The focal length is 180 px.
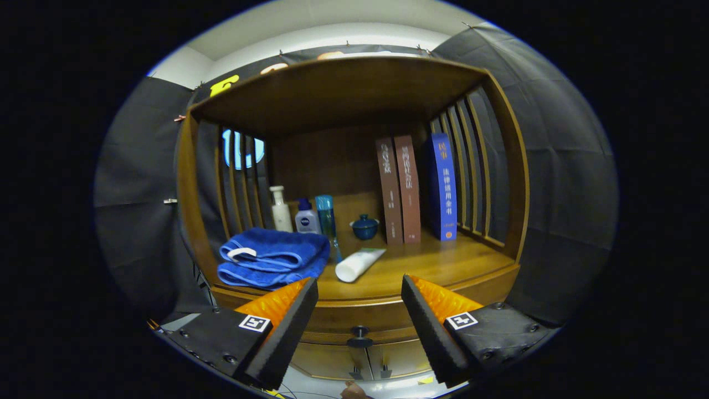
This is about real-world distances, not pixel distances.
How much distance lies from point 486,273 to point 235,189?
1.709 feet

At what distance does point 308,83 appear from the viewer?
0.227 meters

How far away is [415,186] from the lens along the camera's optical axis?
14.56 inches

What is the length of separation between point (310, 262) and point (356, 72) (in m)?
0.366

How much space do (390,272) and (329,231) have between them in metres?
0.205

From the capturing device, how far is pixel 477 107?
2.147 ft

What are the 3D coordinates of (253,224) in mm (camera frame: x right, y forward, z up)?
(-273, 415, -51)

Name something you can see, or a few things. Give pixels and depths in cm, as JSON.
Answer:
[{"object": "tabletop", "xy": [443, 266], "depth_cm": 26.3}, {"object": "drawer", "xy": [360, 321], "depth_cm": 20.1}]

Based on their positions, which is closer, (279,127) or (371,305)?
(371,305)

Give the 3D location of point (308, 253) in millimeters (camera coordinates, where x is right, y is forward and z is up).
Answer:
(-80, 272, -85)

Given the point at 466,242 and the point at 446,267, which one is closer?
the point at 446,267

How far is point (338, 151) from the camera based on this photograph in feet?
1.725

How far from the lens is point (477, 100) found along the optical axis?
0.636m

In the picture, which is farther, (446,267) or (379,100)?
(379,100)

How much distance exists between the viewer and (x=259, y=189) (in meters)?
0.477

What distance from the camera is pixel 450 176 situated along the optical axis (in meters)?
0.345

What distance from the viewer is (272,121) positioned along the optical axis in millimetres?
366

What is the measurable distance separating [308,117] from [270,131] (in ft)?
0.445
